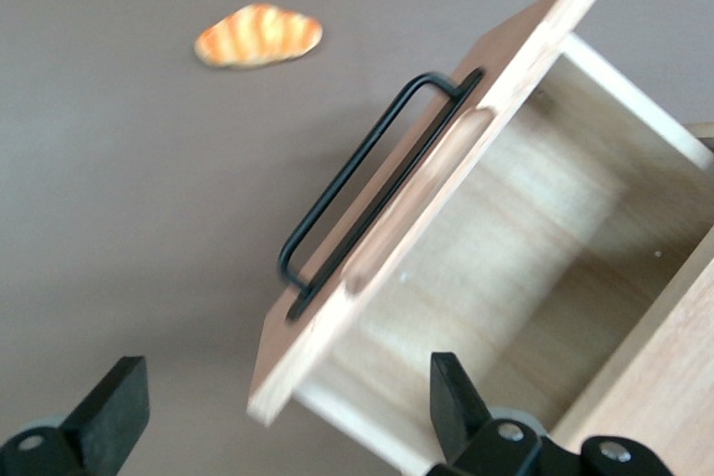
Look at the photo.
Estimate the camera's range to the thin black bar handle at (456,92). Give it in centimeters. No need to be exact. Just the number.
28
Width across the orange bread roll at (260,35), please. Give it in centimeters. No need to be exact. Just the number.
6
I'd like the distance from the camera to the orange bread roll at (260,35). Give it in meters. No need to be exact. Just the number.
0.52
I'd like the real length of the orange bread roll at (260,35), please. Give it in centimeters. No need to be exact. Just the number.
14
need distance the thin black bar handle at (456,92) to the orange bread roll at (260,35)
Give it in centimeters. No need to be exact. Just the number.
29
